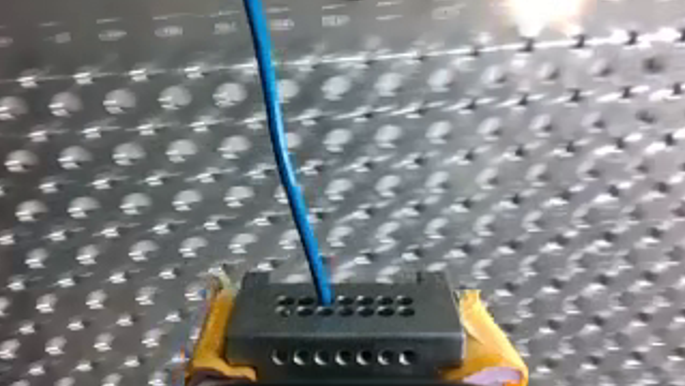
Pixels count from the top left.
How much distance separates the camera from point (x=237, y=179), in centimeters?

25.2 centimeters

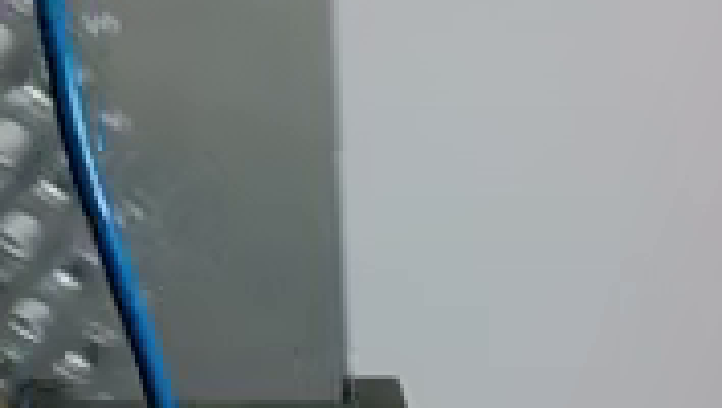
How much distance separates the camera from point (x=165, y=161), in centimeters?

25.8 centimeters

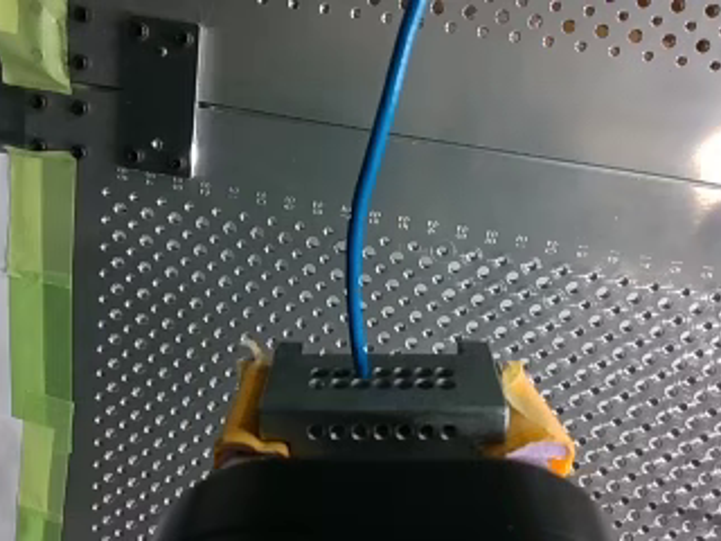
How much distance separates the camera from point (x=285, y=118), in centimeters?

45.6 centimeters

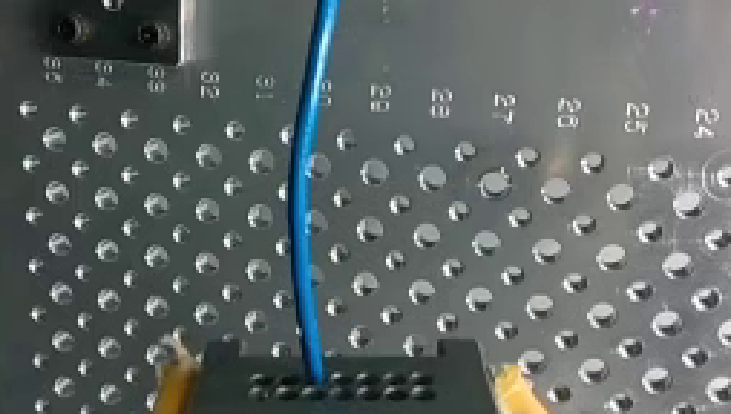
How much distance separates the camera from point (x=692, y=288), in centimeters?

28.1 centimeters

